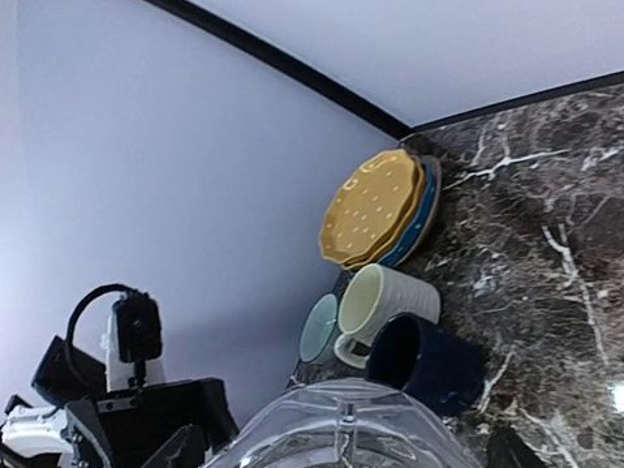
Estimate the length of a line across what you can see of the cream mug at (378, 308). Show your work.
Real span: about 11.3 cm
Opposite edges: (341, 332), (422, 280)
Apparent span = sqrt((422 - 341)^2 + (332 - 280)^2) = 96 px
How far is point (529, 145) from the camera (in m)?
0.491
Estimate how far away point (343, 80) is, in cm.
81.8
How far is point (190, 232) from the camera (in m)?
0.788
